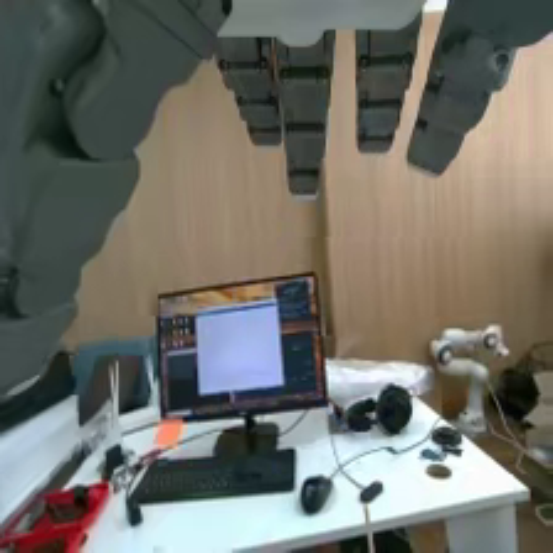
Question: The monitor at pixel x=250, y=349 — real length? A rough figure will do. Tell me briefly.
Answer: Estimated 523 mm.

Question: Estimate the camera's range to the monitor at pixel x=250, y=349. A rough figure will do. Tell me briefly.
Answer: Estimated at 1073 mm.

